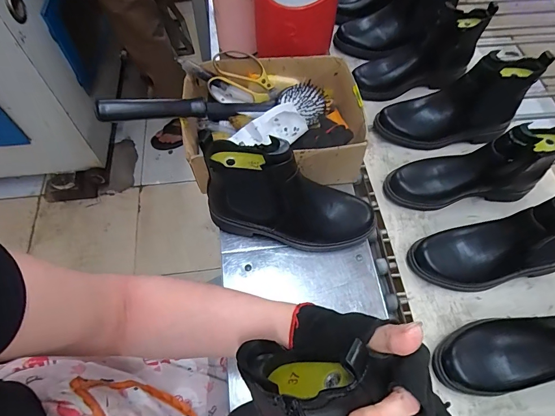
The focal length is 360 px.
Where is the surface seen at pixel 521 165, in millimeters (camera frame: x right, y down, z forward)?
(363, -63, 530)

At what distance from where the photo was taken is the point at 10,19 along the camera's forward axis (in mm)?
921

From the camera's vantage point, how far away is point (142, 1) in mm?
1097

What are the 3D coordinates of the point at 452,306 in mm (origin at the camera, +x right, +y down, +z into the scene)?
(264, 148, 537)

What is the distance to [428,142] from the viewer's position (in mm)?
671

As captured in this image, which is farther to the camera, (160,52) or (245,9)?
(160,52)

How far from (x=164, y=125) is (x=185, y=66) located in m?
1.025

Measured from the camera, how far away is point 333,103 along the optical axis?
0.643 metres

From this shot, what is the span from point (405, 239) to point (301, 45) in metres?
0.384

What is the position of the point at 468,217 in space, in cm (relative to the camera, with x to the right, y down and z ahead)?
(32.8, 1.6, 61.2)

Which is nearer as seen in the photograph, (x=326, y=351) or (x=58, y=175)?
(x=326, y=351)

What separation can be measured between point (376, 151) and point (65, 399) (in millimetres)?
589

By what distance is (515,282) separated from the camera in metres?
0.554

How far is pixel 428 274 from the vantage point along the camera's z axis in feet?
1.798

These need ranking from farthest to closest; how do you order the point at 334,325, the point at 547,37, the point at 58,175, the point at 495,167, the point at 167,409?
1. the point at 58,175
2. the point at 547,37
3. the point at 495,167
4. the point at 167,409
5. the point at 334,325

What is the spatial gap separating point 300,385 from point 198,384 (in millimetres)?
256

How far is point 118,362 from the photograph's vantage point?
43.4 cm

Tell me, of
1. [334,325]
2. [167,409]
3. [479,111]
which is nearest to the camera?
[334,325]

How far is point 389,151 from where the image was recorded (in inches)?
26.45

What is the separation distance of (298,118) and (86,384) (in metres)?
0.426

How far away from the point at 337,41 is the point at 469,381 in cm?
69.5

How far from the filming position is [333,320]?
284mm

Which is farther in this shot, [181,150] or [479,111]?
[181,150]
